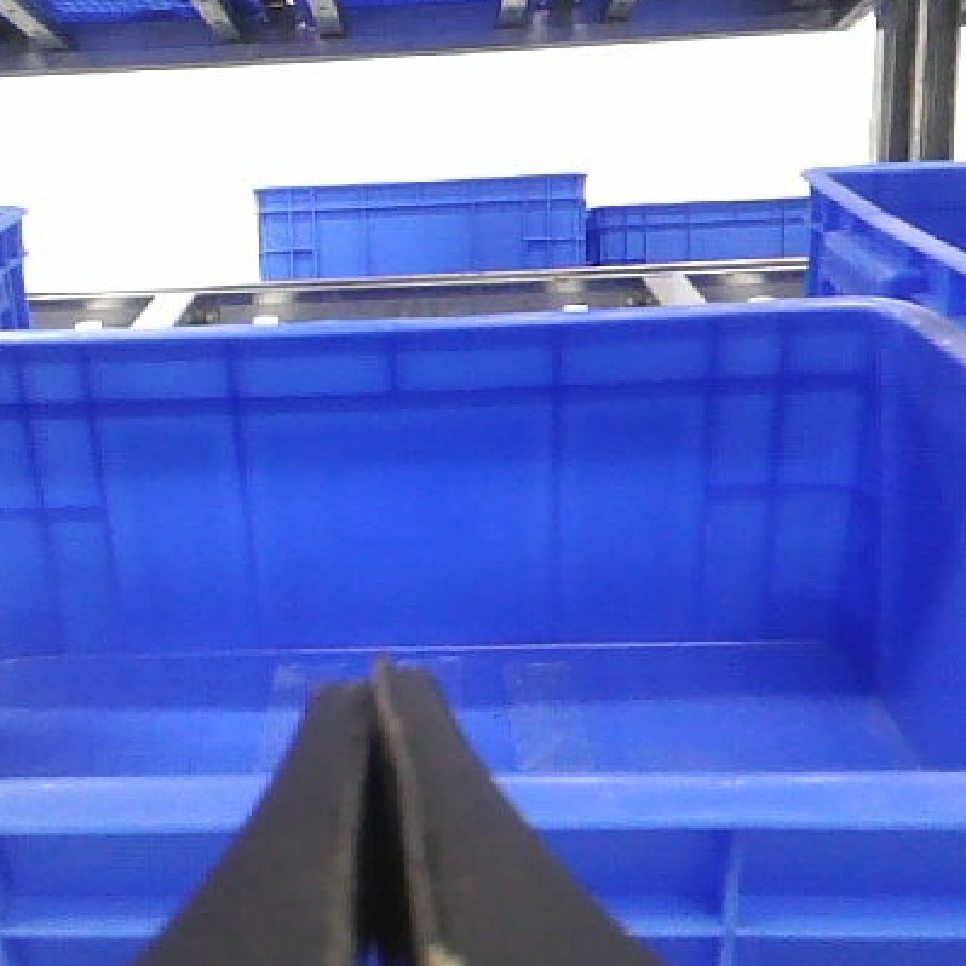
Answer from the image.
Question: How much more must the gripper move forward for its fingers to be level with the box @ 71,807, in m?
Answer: 0.09

